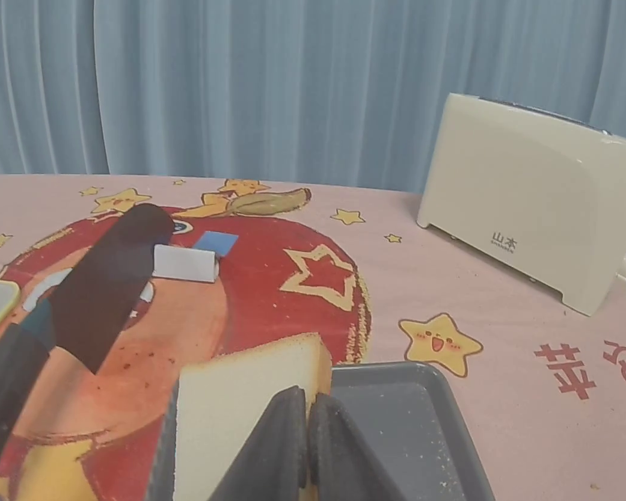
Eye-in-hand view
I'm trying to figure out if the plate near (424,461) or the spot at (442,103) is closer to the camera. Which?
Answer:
the plate near (424,461)
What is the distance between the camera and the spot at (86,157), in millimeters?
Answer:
Somewhere near 903 mm.
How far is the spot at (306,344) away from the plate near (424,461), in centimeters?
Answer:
~10.5 cm
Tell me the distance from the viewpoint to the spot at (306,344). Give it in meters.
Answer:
Somewhere near 0.101 m.
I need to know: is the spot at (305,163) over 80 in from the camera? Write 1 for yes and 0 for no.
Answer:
0
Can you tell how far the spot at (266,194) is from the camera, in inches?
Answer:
About 16.5 in.
